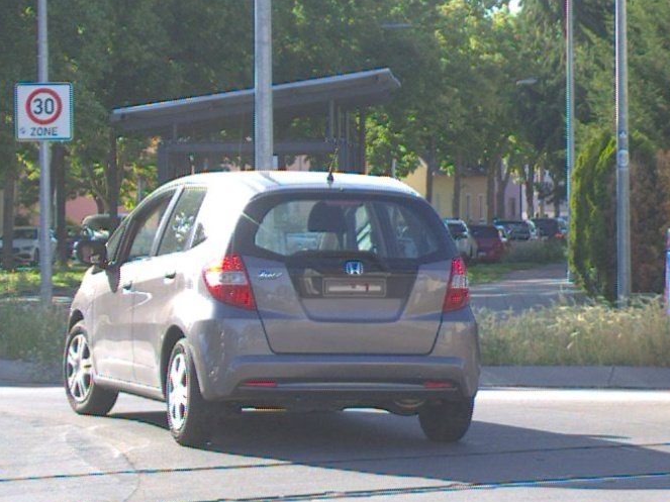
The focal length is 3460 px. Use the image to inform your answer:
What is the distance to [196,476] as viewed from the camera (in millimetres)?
17533

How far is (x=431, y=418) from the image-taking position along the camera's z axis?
1888 centimetres

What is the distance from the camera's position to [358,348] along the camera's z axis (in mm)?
18474

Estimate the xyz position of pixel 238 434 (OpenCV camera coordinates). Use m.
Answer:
(-0.52, 0.99, 18.67)

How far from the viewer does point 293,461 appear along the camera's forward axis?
18357 mm

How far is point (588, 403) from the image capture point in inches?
909

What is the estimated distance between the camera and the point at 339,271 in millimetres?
18527

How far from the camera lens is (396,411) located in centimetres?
1914

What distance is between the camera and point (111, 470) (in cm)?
1788

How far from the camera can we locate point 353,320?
18.4m
